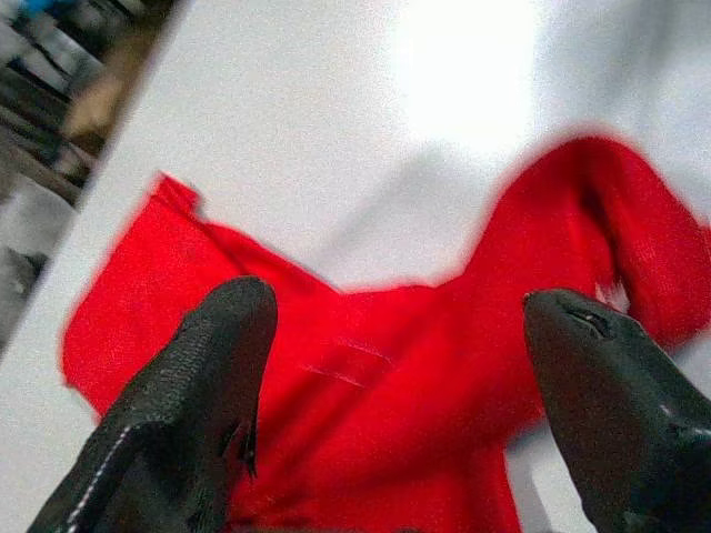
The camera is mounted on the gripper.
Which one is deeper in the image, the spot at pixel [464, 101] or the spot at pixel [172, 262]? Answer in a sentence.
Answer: I think the spot at pixel [172, 262].
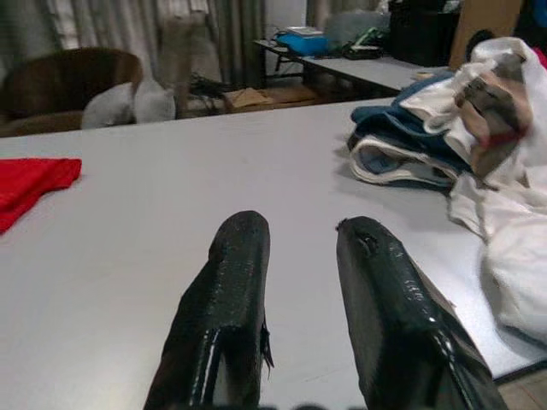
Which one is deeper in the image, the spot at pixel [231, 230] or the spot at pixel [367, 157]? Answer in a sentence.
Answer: I think the spot at pixel [367, 157].
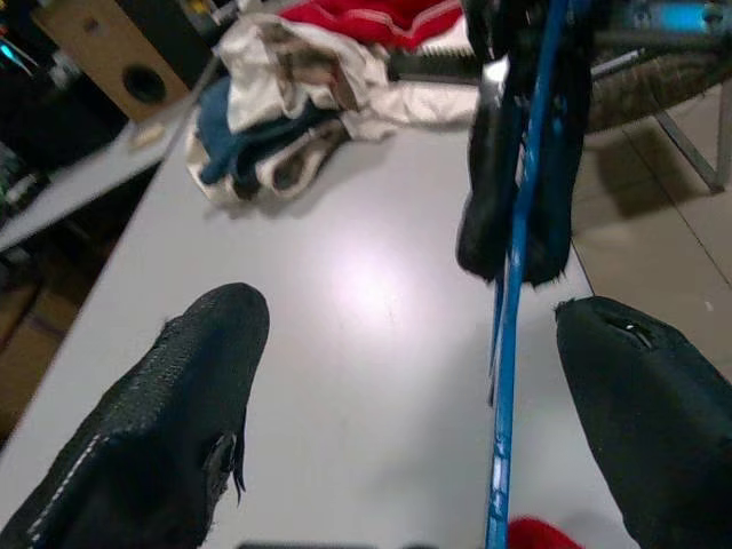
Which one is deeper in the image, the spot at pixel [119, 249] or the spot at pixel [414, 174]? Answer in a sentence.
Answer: I think the spot at pixel [119, 249].
